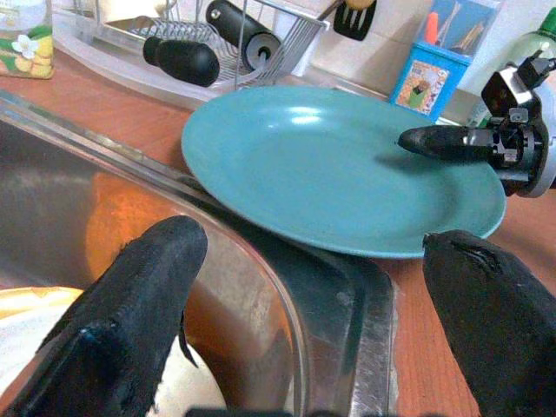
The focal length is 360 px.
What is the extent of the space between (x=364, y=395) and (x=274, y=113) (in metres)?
0.246

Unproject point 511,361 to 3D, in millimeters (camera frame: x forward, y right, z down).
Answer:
(67, 44, 29)

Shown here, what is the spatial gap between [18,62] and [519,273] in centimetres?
38.8

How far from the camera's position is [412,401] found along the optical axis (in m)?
0.161

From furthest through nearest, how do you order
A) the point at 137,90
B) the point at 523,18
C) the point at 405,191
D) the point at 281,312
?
the point at 523,18 → the point at 137,90 → the point at 405,191 → the point at 281,312

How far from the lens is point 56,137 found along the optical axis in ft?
0.798

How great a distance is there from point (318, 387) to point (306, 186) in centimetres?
14.6

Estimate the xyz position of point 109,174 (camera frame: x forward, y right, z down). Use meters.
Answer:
(0.236, -0.116, -0.024)

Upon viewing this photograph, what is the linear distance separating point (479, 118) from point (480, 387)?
2.165ft

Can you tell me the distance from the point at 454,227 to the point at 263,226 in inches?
4.56

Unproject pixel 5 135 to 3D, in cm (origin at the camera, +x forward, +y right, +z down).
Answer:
(24.5, -19.5, -5.3)

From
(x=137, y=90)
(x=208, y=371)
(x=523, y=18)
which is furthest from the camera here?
(x=523, y=18)

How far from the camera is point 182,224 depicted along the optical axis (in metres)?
0.094

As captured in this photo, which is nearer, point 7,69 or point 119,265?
point 119,265

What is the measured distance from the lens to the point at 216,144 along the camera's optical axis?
0.853 feet

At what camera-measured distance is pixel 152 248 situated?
0.078 meters

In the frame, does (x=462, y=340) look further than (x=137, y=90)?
No

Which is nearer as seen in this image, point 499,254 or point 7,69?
point 499,254

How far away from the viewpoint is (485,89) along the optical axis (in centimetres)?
30.9

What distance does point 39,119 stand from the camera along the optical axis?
256 millimetres

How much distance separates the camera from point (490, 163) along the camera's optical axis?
27.9 centimetres

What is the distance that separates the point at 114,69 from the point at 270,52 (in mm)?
234

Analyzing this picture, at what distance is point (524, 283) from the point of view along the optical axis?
7.0 cm
